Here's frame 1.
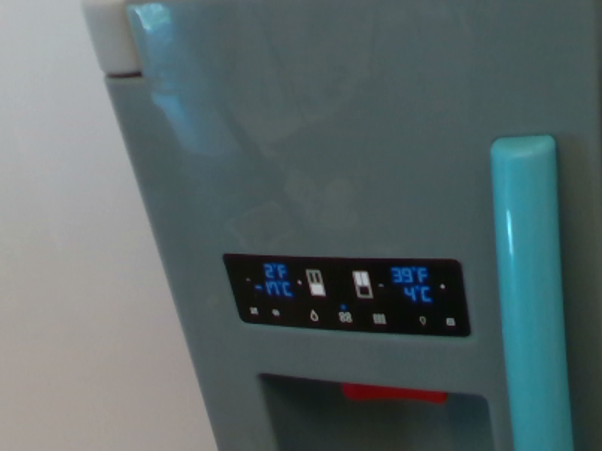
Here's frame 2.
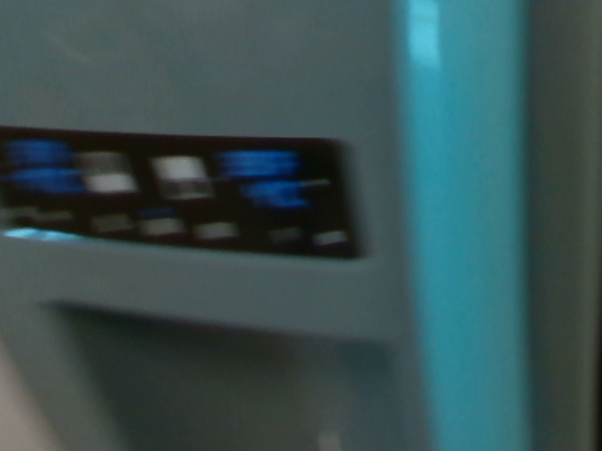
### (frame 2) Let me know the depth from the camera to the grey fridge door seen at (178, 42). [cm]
15.7

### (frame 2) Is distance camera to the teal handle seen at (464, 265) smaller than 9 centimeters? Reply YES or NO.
NO

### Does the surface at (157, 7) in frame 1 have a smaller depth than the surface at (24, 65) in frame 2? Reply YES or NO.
NO

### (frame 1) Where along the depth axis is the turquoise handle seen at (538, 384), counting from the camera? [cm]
26.6

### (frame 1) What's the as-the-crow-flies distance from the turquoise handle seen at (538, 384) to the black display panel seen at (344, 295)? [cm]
7.1

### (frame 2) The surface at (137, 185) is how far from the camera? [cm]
18.3

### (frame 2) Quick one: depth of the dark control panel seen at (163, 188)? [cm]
18.1

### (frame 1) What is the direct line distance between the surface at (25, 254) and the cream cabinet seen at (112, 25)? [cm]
34.1

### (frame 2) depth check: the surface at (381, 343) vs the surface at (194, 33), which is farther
surface at (381, 343)

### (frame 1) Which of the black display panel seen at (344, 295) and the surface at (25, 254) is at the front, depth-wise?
black display panel seen at (344, 295)

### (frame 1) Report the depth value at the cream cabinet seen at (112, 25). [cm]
29.4

